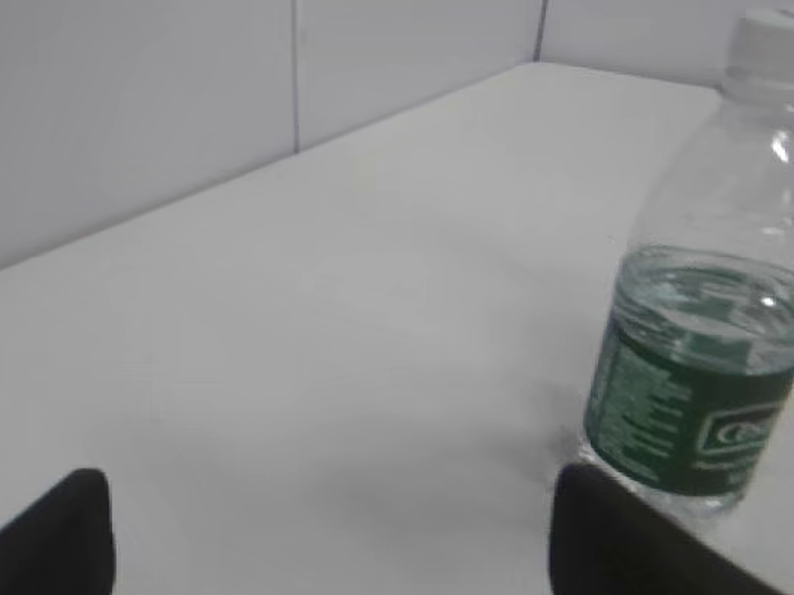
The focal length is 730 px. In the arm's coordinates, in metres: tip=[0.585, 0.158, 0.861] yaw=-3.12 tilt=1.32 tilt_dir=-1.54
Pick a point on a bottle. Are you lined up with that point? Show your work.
Bottle: at (697, 374)
Where the gripper would land if lowered straight down: below the picture
Gap right in the picture ~ 0.112 m
Gap up in the picture ~ 0.097 m
Picture right, in the arm's axes = (cos(yaw), sin(yaw)) = (cos(-3.12), sin(-3.12)) = (-1.000, -0.022)
Picture up, in the arm's axes = (-sin(yaw), cos(yaw)) = (0.022, -1.000)
Move = gap right * picture right + gap up * picture up = 0.112 * (-1.000, -0.022) + 0.097 * (0.022, -1.000) = (-0.110, -0.099) m
Target = tip + move = (0.585, 0.158) + (-0.110, -0.099) = (0.475, 0.059) m
Distance to move = sqrt((-0.110)**2 + (-0.099)**2) = 0.148 m
Lined up (within 0.02 m)? 0.148 >= 0.02, so no
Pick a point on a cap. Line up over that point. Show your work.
Cap: at (760, 44)
Where the gripper would land if lowered straight down: below the picture
Gap right in the picture ~ 0.121 m
Gap up in the picture ~ 0.134 m
Picture right, in the arm's axes = (cos(yaw), sin(yaw)) = (cos(-3.12), sin(-3.12)) = (-1.000, -0.022)
Picture up, in the arm's axes = (-sin(yaw), cos(yaw)) = (0.022, -1.000)
Move = gap right * picture right + gap up * picture up = 0.121 * (-1.000, -0.022) + 0.134 * (0.022, -1.000) = (-0.118, -0.137) m
Target = tip + move = (0.585, 0.158) + (-0.118, -0.137) = (0.467, 0.021) m
Distance to move = sqrt((-0.118)**2 + (-0.137)**2) = 0.181 m
Lined up before moving (within 0.02 m)? 0.181 >= 0.02, so no
